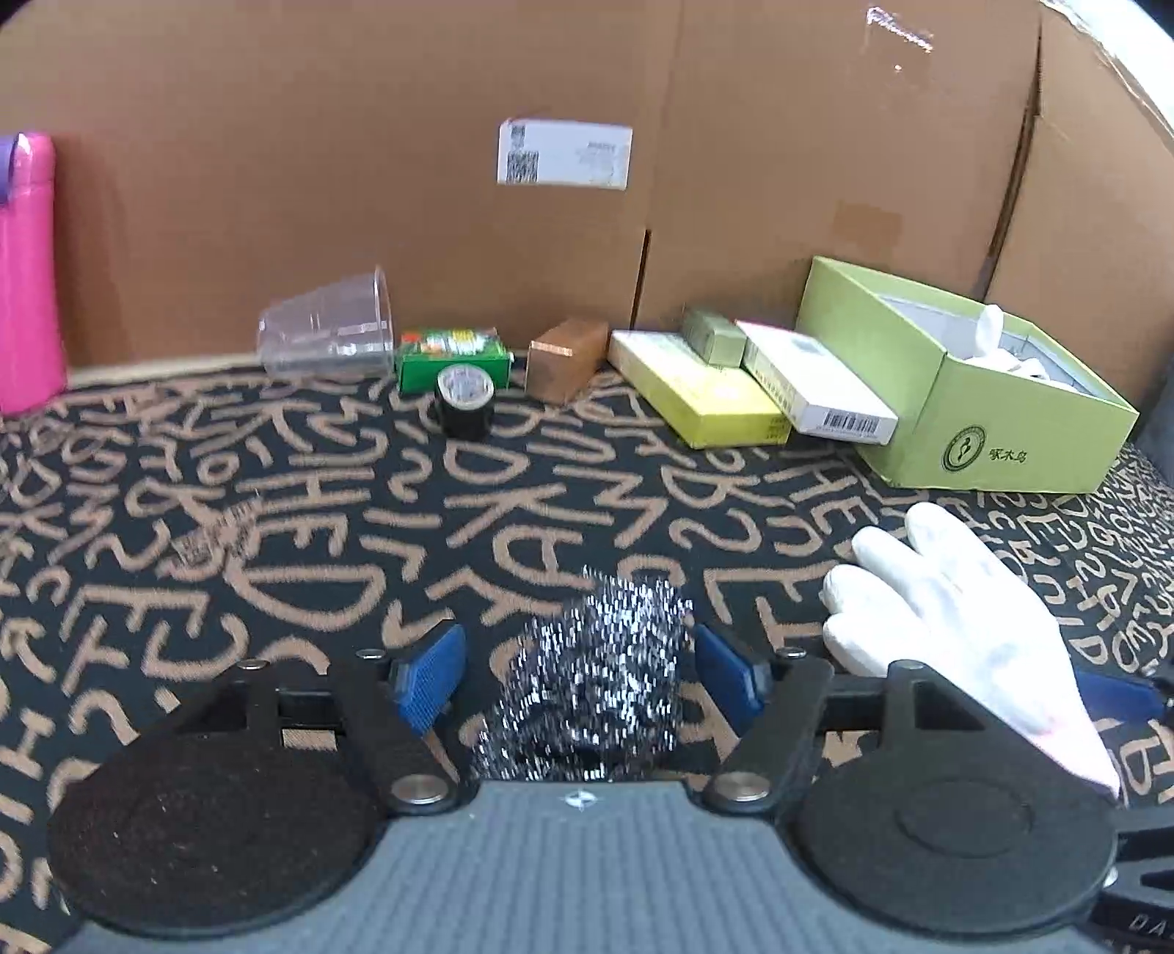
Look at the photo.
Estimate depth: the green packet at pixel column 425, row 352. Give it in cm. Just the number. 29.2
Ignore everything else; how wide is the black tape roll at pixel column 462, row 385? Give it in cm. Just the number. 2.8
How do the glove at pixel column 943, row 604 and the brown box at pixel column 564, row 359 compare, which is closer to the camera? glove
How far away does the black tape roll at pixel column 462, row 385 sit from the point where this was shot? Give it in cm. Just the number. 26.5
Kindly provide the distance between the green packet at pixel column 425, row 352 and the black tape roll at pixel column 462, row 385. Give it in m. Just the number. 0.048
